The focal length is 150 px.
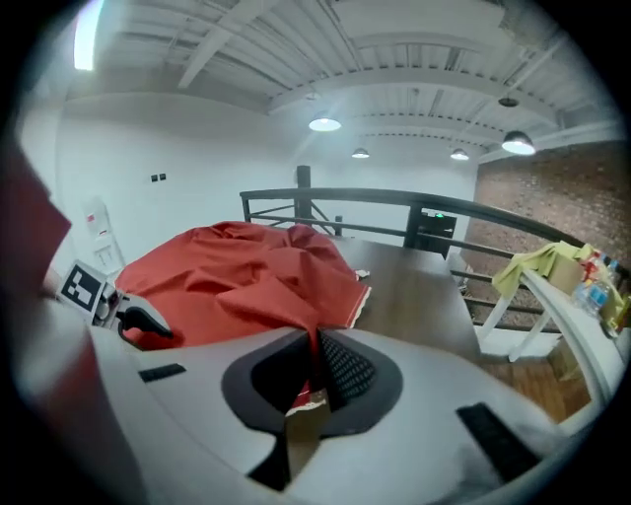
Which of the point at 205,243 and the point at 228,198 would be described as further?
the point at 228,198

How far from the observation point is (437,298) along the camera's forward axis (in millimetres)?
302

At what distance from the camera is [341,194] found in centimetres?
86.9

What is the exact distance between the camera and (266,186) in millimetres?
3086

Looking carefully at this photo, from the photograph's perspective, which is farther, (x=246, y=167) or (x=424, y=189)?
(x=424, y=189)

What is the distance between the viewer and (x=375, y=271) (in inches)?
16.78

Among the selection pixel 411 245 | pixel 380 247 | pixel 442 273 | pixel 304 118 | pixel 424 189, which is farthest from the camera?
pixel 424 189

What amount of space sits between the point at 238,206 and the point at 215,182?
0.611 meters

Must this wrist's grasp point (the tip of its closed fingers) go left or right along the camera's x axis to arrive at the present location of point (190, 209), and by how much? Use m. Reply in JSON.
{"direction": "left", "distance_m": 1.932}

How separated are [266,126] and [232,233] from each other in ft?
11.037

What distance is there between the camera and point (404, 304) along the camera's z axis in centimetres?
29.5

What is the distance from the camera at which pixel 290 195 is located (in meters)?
1.056

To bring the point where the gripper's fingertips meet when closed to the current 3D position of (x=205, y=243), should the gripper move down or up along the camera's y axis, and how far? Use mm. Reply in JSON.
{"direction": "up", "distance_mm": 76}

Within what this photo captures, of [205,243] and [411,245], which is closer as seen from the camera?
[205,243]

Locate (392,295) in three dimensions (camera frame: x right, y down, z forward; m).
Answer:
(0.183, 0.112, 0.324)

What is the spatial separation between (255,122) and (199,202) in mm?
1978

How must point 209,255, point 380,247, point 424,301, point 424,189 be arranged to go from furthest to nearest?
point 424,189
point 380,247
point 209,255
point 424,301

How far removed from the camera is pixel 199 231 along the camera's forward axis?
2.011 ft

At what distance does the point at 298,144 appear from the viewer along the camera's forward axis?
3634 millimetres

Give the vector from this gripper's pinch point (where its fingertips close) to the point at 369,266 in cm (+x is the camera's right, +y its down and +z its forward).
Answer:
(17.4, 0.5, 34.9)

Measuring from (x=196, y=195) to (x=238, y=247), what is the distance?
2251 mm

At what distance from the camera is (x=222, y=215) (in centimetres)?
234.8

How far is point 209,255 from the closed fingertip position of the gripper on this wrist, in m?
0.547

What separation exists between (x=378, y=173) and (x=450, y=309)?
227.54 inches

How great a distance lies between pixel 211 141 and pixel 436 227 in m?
7.106

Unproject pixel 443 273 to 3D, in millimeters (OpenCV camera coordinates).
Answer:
(413, 82, 396)

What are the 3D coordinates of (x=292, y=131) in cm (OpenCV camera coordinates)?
(-63.3, -308.1, 331.1)
